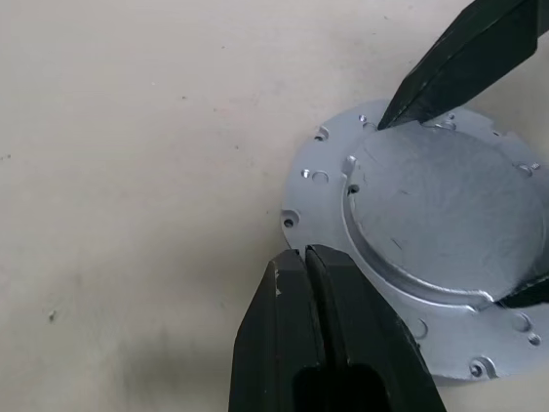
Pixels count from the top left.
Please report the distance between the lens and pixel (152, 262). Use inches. 5.0 inches
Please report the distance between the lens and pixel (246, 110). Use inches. 6.6 inches
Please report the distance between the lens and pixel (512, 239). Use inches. 4.3 inches
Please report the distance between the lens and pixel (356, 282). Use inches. 3.2 inches
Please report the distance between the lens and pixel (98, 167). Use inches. 5.7 inches
